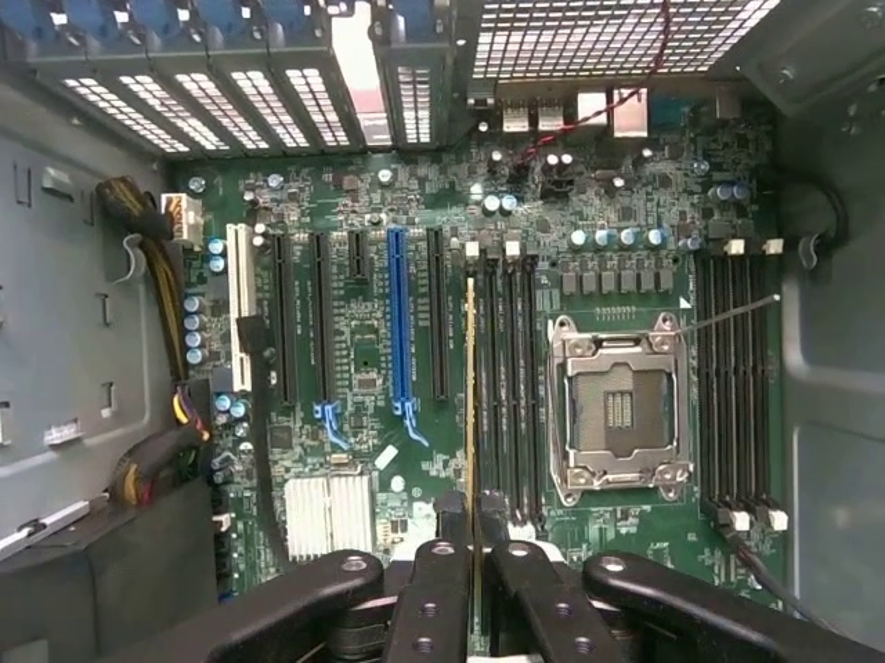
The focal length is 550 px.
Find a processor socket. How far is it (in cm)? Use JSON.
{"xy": [618, 409], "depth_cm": 29.5}
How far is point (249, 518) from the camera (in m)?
0.30
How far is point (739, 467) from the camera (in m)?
0.30
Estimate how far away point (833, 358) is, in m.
0.27
